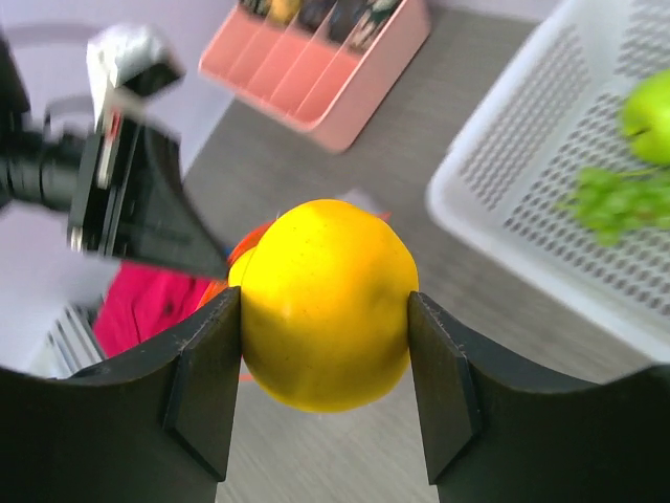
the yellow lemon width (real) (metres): 0.063
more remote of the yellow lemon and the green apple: green apple
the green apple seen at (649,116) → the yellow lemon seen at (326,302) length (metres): 0.350
